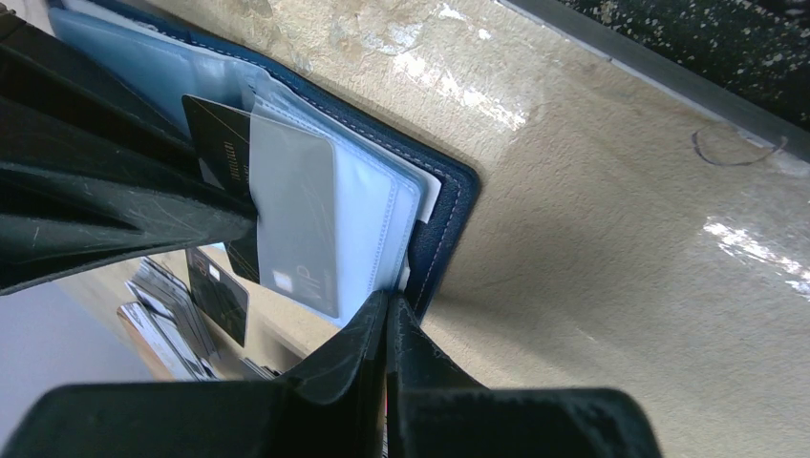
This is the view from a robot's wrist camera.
* **fingertip-to-black card seen at (218, 293) lateral offset:** Left by 0.116 metres
